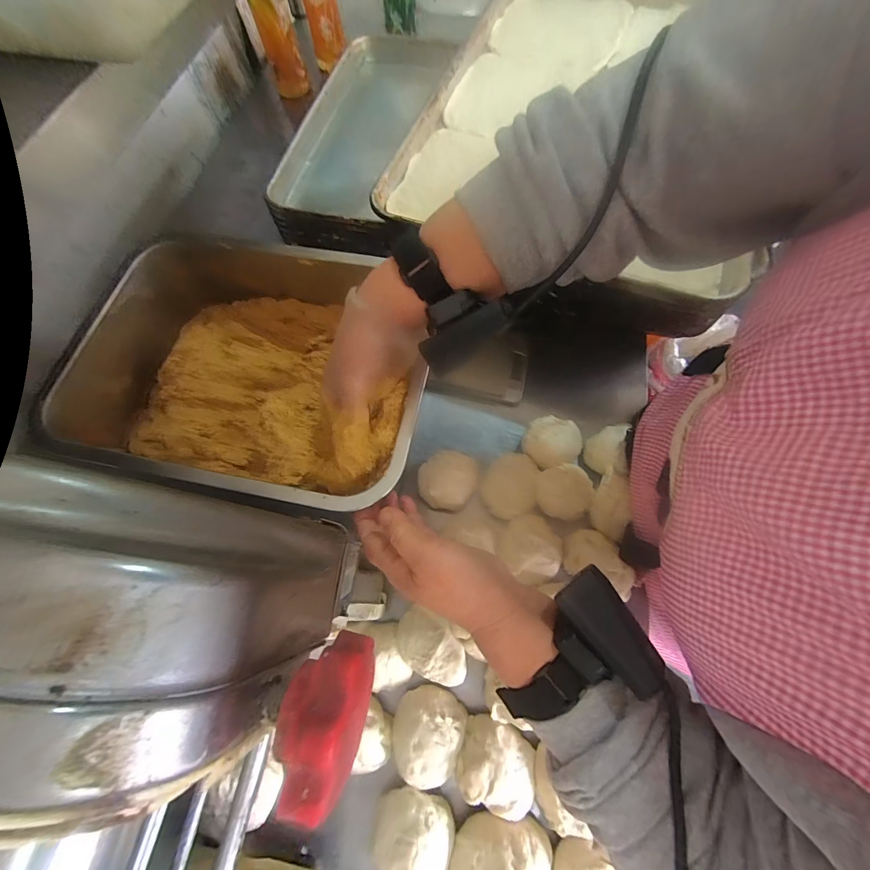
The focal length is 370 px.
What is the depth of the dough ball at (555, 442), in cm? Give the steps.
Opposite edges: (521, 442), (583, 442)
Actual size ≈ 7.4 cm
Size in pixels = 583 - 521 = 62 px
Depth = focal length × actual size / size in pixels = 370 × 7.4 / 62 = 44.2 cm
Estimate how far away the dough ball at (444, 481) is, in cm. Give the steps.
Opposite edges: (448, 450), (448, 512)
Actual size ≈ 7.2 cm
Size in pixels = 512 - 450 = 62 px
Depth = focal length × actual size / size in pixels = 370 × 7.2 / 62 = 43.0 cm
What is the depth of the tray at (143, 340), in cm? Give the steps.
Opposite edges: (57, 361), (416, 429)
Actual size ≈ 38.4 cm
Size in pixels = √((416 - 57)² + (429 - 361)²) = 365 px
Depth = focal length × actual size / size in pixels = 370 × 38.4 / 365 = 38.9 cm
